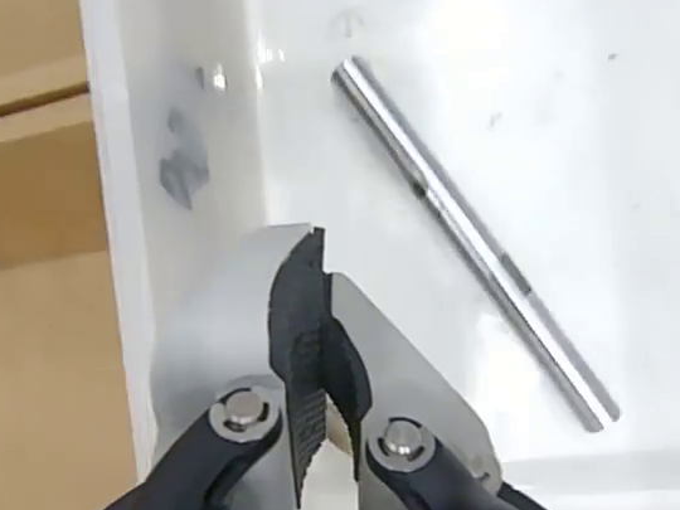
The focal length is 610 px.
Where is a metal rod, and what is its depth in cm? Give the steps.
Pixel: (474, 242)
Edges: (345, 61), (608, 425)
Apparent size = sqrt((608 - 345)^2 + (425 - 61)^2) = 449 px
Physical size: about 15.7 cm
Distance = focal length * physical size / apparent size = 610 * 15.7 / 449 = 21.3 cm
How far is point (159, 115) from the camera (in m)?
0.15
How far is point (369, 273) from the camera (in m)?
0.22
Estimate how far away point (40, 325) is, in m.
0.24
